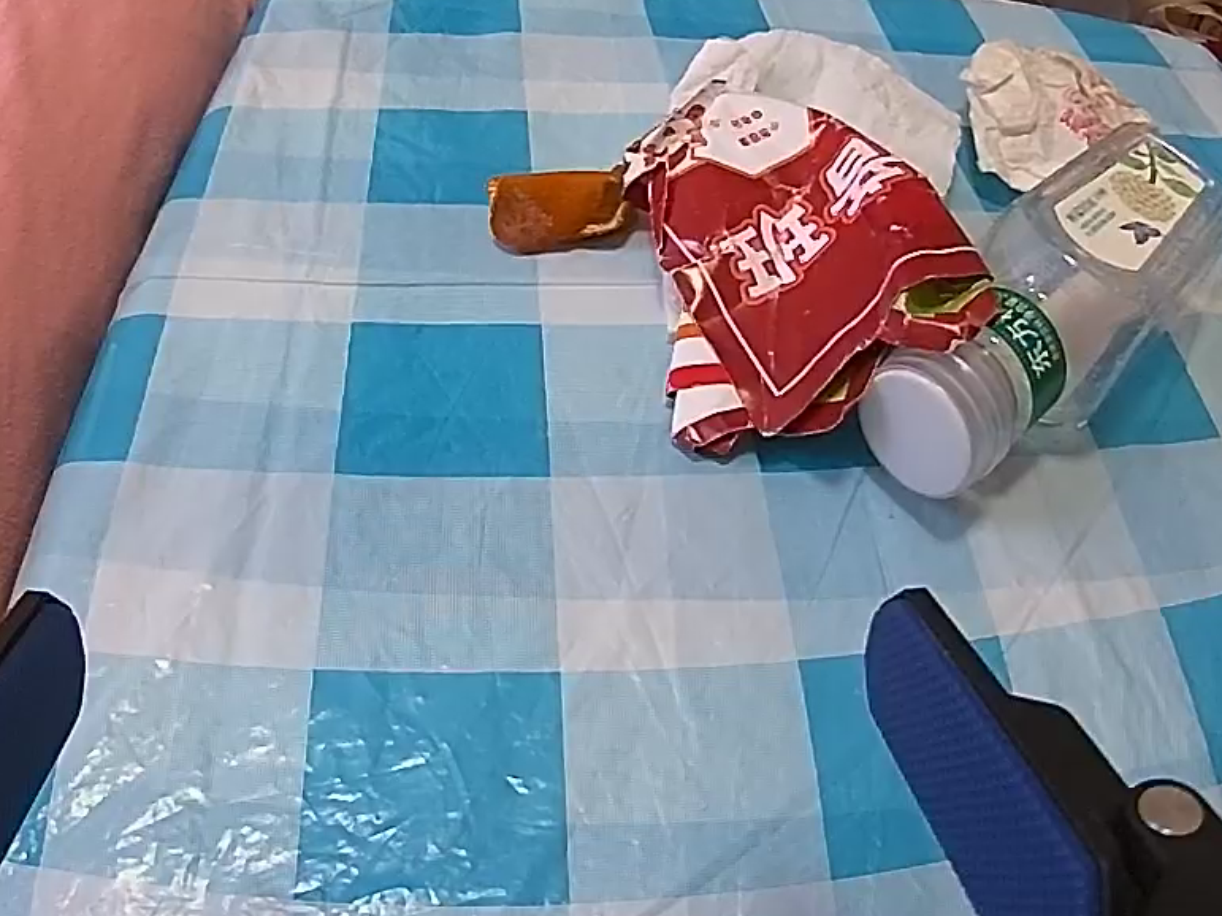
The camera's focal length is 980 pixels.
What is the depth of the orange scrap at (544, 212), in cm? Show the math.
Real span ≈ 4.7 cm
Opposite edges: (488, 218), (633, 205)
Apparent span = √((633 − 488)² + (218 − 205)²) = 146 px
Depth = focal length × real span / apparent span = 980 × 4.7 / 146 = 31.5 cm
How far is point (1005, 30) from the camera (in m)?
0.41
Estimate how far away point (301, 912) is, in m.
0.17
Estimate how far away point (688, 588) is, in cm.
22.5
